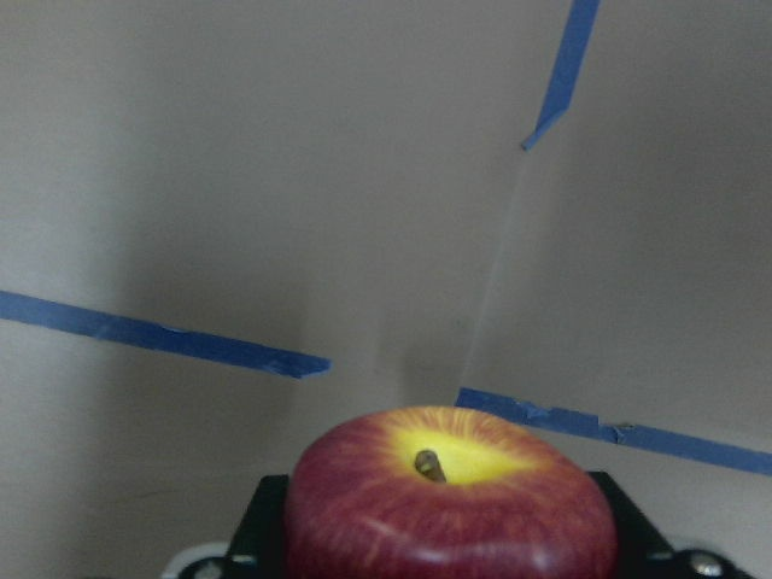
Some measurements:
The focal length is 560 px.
(1) Guess how far the apple located at 416,491 is from the lens.
A: 12.7 cm B: 7.3 cm C: 22.1 cm D: 4.2 cm
Solution: A
(2) Which way, and how far, should the hand shift sideways to be centered on the apple located at 416,491?
Solution: 0.6 cm to the left
(3) In the gripper's frame of reference, is the apple located at 416,491 up or down from the jaws' axis, and how much?
Solution: 1.6 cm up
